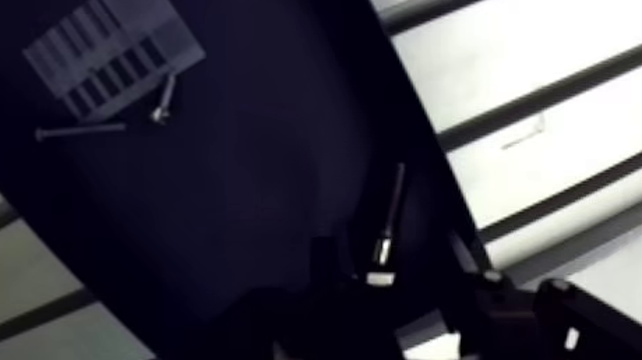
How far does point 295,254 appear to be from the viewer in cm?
20.2

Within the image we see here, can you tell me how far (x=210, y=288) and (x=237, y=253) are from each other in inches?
0.80

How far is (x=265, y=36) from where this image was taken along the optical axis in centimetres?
16.2

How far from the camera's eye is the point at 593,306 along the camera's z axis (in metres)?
0.123

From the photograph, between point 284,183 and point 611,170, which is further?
point 611,170

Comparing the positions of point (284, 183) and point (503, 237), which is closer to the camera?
point (284, 183)

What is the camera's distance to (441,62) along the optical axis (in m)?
0.179

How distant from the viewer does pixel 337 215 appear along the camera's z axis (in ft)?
0.644

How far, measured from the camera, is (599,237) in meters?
0.224

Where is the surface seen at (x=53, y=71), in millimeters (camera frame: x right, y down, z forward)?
(-86, -36, 156)

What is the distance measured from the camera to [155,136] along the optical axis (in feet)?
0.566

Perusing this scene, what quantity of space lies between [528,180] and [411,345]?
8.7cm

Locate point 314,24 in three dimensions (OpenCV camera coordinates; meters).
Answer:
(-0.002, -0.048, 0.162)

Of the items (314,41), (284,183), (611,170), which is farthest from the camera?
(611,170)

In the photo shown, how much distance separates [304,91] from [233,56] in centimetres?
2.6

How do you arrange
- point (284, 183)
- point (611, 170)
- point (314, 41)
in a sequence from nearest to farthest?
1. point (314, 41)
2. point (284, 183)
3. point (611, 170)

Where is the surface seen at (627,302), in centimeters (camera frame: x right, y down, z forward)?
(15.8, 6.1, 23.7)

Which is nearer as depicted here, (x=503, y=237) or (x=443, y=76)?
(x=443, y=76)

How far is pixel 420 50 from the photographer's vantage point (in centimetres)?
17.7

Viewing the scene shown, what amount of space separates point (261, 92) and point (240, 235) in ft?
0.181

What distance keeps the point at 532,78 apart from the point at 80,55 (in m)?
0.158

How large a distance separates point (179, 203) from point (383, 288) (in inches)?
3.42

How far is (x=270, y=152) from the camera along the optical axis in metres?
0.181
